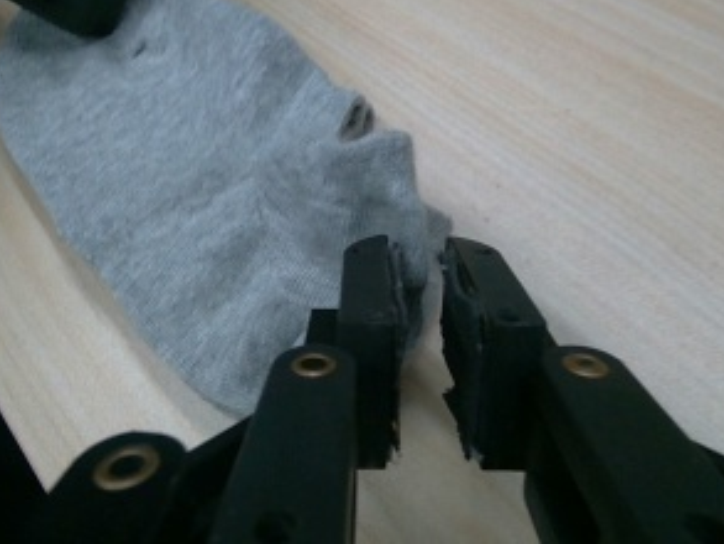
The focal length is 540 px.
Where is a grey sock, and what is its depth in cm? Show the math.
Pixel: (211, 169)
Opposite edges: (88, 260), (320, 71)
Span in pixels = √((320 − 88)² + (260 − 71)²) = 299 px
Physical span ≈ 7.8 cm
Distance from the camera = focal length × physical span / span in pixels = 540 × 7.8 / 299 = 14.1 cm
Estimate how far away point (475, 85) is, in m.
0.158
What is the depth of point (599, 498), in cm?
5.3
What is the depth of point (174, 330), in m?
0.118
